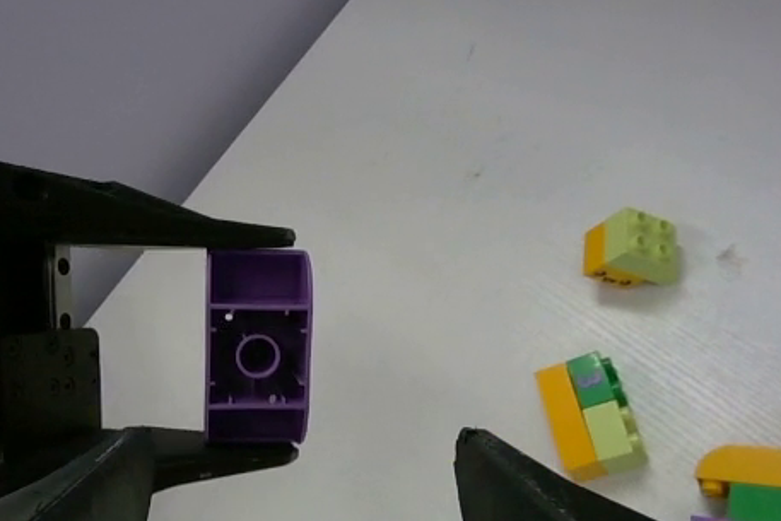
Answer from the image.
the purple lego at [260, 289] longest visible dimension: 6 cm
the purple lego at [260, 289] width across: 3 cm
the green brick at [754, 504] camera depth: 32 cm
